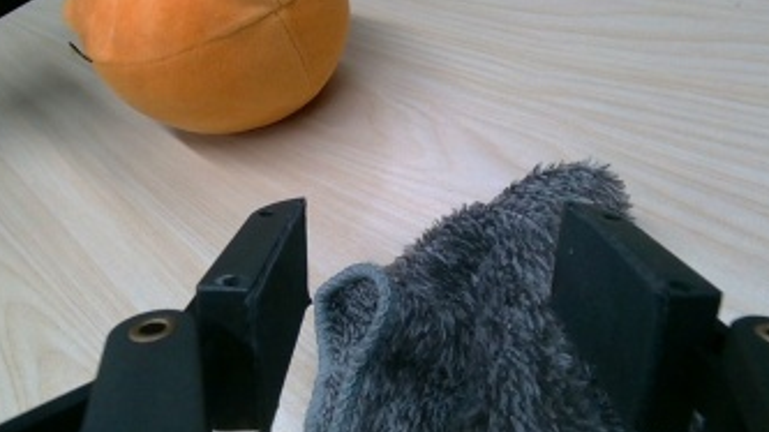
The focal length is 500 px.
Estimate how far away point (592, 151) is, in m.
0.203
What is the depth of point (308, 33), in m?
0.217
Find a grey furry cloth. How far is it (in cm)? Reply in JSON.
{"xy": [456, 393], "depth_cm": 11.5}
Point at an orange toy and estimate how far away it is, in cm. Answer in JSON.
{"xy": [208, 8], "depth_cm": 19.8}
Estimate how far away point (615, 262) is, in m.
0.079
